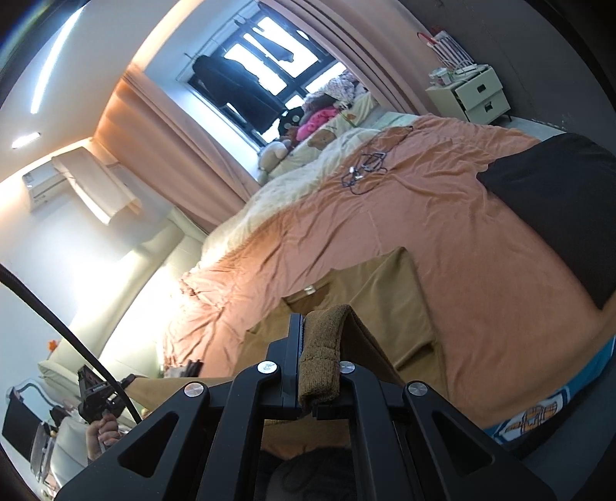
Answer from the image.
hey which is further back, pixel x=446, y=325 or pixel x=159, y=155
pixel x=159, y=155

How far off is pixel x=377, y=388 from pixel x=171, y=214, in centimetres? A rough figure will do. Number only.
247

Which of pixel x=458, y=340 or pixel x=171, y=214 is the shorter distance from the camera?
pixel x=458, y=340

